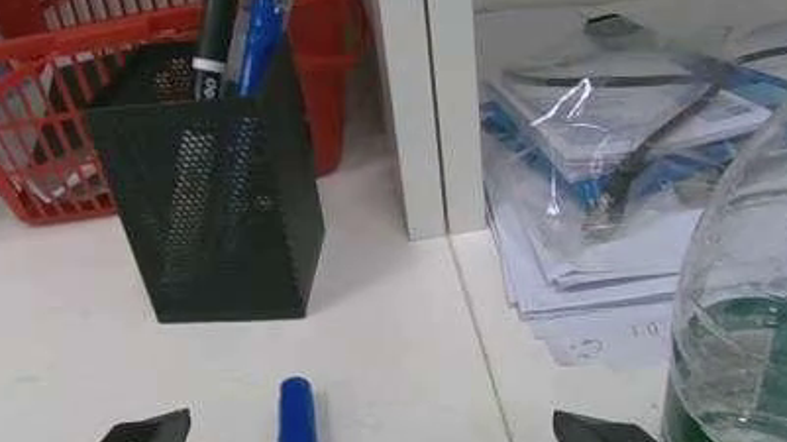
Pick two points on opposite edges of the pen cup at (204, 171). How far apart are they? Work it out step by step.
Actual size ≈ 13.0 cm
Opposite edges: (184, 44), (229, 319)
Apparent size = √((229 − 184)² + (319 − 44)²) = 279 px
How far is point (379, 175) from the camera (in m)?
0.440
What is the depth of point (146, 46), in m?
0.354
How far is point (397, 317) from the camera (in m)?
0.338
